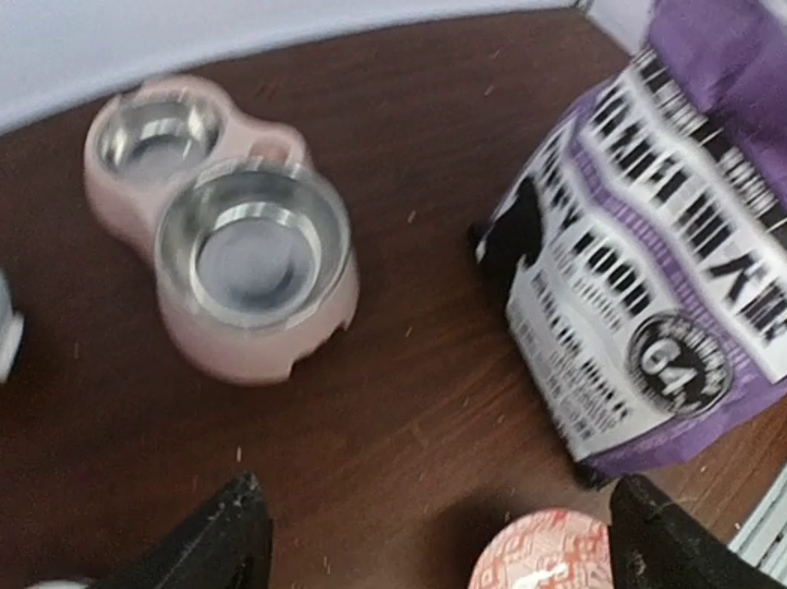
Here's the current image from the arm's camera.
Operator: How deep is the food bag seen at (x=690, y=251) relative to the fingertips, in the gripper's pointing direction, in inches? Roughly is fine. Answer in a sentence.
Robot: The fingertips would come level with the food bag seen at (x=690, y=251) after a forward move of 6 inches.
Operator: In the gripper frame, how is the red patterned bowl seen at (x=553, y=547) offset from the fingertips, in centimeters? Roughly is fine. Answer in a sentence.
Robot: Measured from the fingertips in the gripper's own frame, the red patterned bowl seen at (x=553, y=547) lies 7 centimeters right, 21 centimeters down and 11 centimeters forward.
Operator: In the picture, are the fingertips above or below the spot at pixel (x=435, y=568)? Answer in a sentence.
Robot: The fingertips appear above the spot at pixel (x=435, y=568) in the picture.
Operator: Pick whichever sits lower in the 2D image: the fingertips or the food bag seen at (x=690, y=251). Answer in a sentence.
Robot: The fingertips are lower in the 2D image.
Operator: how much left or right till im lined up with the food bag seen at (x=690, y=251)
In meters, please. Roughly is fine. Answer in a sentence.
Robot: Centering the tool tip on the food bag seen at (x=690, y=251) calls for a sideways translation of 0.12 meters right.
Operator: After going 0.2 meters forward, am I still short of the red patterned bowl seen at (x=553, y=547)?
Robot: no
